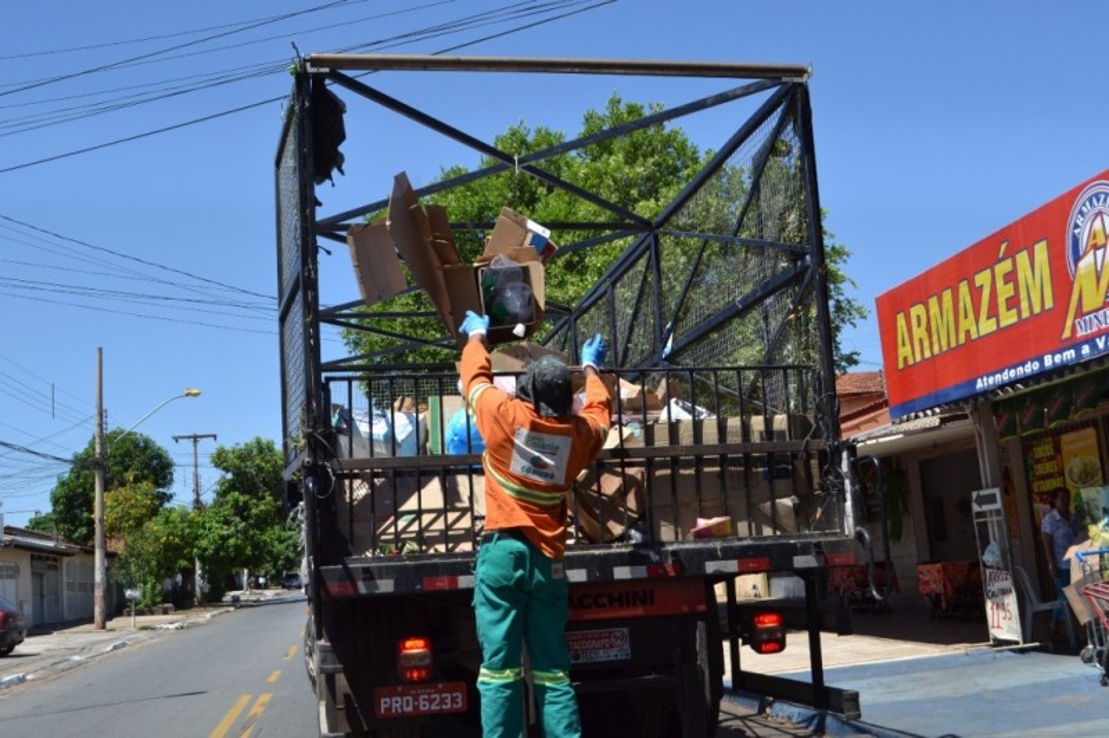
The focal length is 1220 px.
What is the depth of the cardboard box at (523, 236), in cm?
666.0
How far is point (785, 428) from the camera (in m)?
6.465
